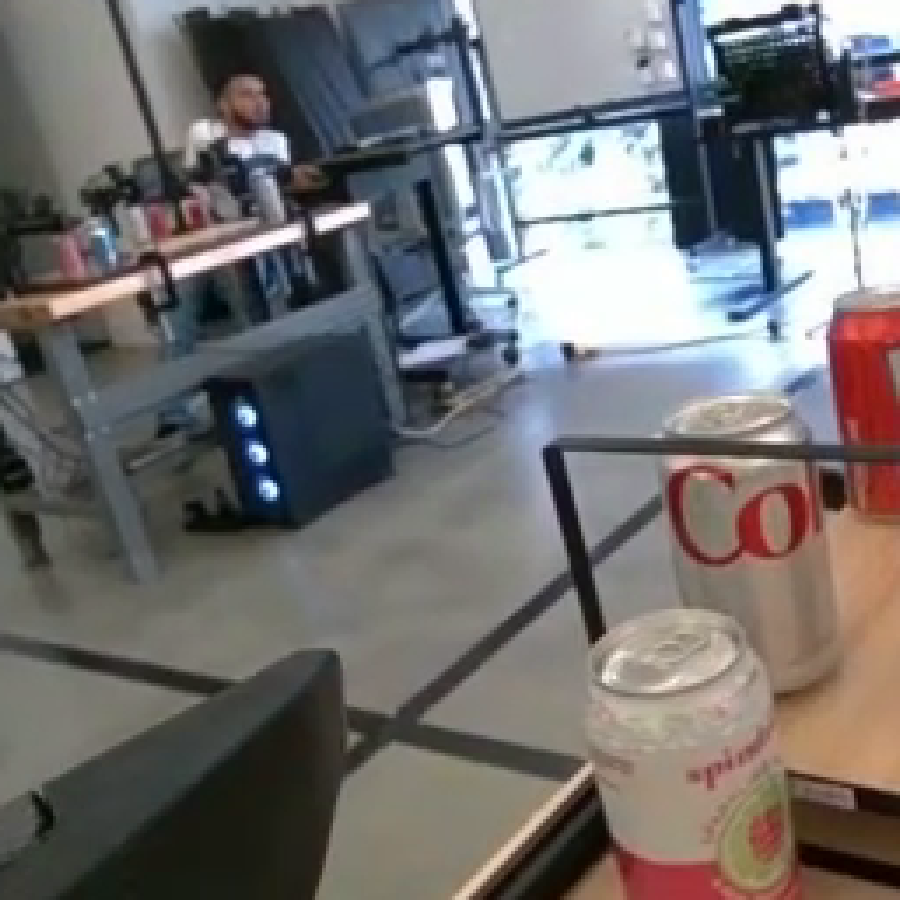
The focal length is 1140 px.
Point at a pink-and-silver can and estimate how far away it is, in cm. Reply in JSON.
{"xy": [695, 789], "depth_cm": 36.7}
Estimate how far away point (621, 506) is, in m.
2.838
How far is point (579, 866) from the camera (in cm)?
47.7
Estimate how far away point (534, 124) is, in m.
3.832
